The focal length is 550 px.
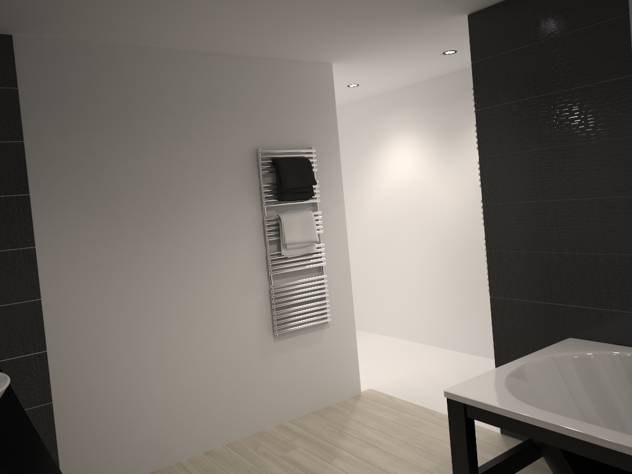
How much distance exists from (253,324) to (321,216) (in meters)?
0.93

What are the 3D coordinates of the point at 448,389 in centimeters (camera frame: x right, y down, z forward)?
(56, 72, 231)

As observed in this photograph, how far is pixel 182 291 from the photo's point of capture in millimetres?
3382

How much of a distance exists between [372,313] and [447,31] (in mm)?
3350

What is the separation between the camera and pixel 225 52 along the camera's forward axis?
356cm

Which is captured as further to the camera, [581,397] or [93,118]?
[93,118]

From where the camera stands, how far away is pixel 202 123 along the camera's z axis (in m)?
3.48

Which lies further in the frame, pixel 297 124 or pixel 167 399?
pixel 297 124

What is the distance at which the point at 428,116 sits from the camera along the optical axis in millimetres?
5097

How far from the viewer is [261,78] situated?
375 cm

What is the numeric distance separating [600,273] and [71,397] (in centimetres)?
286

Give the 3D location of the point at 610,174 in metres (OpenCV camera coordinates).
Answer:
(1.43, -0.22, 2.65)

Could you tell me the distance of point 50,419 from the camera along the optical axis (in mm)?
2929

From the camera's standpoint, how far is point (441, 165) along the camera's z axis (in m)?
5.02

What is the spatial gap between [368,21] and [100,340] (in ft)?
7.86

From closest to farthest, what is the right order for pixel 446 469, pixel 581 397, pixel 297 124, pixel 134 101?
pixel 581 397, pixel 446 469, pixel 134 101, pixel 297 124

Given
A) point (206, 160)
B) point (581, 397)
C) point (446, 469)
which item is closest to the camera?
point (581, 397)

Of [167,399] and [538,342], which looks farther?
[167,399]

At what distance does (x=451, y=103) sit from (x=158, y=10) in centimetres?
292

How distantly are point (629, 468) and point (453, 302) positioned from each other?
11.0 feet

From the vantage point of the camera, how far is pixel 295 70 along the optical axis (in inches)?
154

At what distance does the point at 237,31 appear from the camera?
315cm

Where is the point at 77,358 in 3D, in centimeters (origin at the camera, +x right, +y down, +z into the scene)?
(-132, 77, 302)
